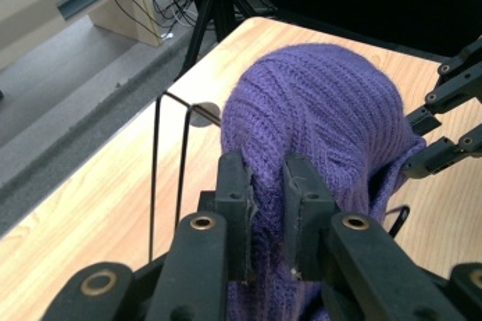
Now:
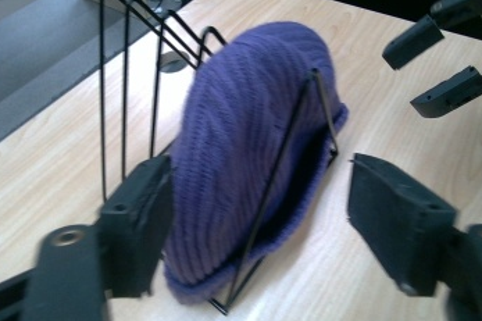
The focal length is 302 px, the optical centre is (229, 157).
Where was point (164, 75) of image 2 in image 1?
[192, 129]
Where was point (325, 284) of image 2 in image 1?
out of view
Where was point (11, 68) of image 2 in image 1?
[29, 99]
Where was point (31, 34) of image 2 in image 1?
[47, 64]
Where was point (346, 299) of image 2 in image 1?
out of view
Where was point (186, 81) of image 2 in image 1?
[219, 136]
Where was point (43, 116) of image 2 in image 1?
[78, 177]
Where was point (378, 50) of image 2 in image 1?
[413, 97]
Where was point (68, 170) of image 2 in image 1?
[108, 238]
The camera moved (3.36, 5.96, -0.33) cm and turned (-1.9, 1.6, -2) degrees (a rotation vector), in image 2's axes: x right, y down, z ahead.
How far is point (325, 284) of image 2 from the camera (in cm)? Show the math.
Match in image 1: out of view, so can't triangulate
Depth by eye ≈ 24.8 cm
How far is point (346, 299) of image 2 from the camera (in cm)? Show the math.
Match in image 1: out of view, so can't triangulate
Depth by eye ≈ 24.0 cm
